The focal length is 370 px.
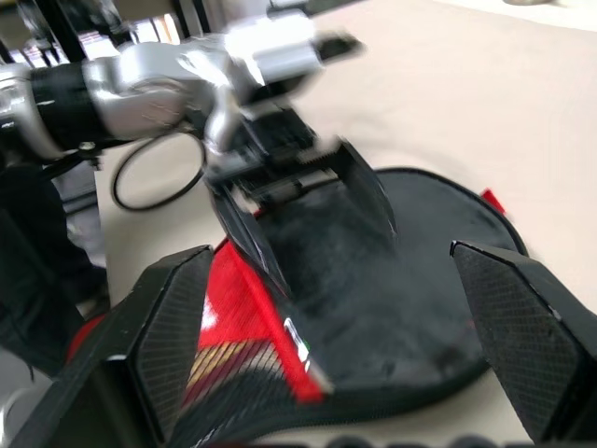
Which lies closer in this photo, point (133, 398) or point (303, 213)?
point (133, 398)

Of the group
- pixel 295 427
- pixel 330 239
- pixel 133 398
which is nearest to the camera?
pixel 133 398

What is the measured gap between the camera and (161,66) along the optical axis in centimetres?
24.1

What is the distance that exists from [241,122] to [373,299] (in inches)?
5.30

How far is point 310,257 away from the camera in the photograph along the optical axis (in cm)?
24.2

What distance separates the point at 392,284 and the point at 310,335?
0.191 feet

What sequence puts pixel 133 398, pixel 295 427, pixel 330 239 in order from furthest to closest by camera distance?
pixel 330 239
pixel 295 427
pixel 133 398

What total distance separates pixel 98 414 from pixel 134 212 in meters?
0.315

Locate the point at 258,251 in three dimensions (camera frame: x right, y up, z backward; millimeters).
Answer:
(-20, -16, -212)

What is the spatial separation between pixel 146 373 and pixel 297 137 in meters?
0.181

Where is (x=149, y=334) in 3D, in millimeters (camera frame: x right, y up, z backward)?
(-25, -19, -64)

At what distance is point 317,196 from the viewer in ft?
0.892

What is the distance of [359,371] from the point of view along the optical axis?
19.4cm

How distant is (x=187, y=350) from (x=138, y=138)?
0.775ft

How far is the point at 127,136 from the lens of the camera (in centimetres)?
27.3

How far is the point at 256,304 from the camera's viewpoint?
0.232 m

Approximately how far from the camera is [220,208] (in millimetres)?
224

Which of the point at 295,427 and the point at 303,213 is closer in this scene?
the point at 295,427

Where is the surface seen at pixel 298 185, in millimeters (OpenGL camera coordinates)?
(3, 27, -255)

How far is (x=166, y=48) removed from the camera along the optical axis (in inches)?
9.82

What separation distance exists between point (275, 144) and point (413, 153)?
0.164m

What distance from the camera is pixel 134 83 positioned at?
24.0cm
